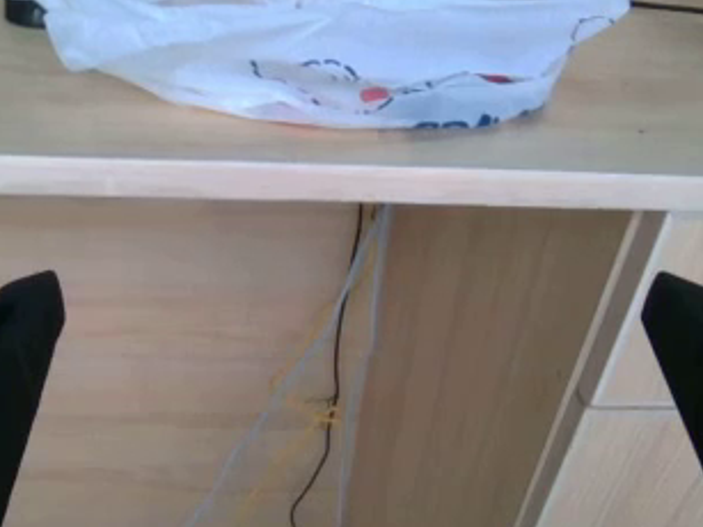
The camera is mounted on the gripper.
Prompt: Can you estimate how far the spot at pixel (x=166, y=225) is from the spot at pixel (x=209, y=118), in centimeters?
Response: 52.3 cm.

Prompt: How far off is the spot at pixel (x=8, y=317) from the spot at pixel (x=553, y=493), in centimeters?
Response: 45.8 cm.

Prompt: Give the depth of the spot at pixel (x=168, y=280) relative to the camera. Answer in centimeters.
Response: 92.4 cm.

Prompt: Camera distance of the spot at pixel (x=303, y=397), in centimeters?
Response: 105.0 cm.

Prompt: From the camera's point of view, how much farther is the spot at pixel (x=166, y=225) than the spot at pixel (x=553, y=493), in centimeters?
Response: 38.1 cm.

